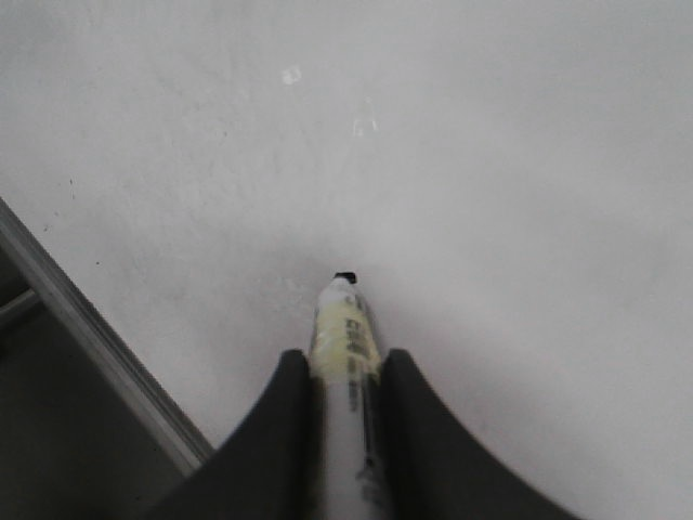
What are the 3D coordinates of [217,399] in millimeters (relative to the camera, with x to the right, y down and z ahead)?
(-55, 62, 219)

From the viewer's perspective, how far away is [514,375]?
159 mm

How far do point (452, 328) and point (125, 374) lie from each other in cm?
15.7

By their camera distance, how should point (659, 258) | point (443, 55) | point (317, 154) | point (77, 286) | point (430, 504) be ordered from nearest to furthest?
point (430, 504) → point (659, 258) → point (443, 55) → point (317, 154) → point (77, 286)

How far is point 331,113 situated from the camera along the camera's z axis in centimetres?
18.4

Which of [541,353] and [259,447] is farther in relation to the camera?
[541,353]

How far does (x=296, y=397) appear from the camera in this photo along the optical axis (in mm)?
92

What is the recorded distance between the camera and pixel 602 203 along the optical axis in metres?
0.144

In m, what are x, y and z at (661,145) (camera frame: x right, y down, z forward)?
(0.079, -0.026, 0.137)

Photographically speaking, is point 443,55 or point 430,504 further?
point 443,55

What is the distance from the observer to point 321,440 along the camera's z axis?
9.4 cm

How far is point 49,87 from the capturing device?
260mm

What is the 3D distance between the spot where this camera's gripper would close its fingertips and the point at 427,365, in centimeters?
6.1

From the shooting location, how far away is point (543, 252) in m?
0.153

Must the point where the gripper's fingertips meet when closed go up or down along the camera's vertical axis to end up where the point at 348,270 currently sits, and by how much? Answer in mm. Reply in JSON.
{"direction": "up", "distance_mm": 24}

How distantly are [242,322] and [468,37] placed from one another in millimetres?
131

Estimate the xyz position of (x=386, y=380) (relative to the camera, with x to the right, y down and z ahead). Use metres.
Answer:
(0.007, 0.025, 0.100)

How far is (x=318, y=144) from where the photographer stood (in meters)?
0.187

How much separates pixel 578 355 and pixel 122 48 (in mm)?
217

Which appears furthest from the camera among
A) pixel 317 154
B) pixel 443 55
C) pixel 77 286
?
pixel 77 286

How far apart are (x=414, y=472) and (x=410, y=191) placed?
111 mm

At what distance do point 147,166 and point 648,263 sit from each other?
7.57 inches

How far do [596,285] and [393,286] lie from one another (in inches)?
2.41

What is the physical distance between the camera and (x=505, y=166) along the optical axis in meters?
0.156

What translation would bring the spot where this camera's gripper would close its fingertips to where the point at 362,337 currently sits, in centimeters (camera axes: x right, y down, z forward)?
(0.2, -1.0, 1.3)

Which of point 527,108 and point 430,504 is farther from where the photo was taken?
point 527,108

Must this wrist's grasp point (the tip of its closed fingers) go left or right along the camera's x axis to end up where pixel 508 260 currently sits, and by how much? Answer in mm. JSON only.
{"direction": "right", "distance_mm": 46}
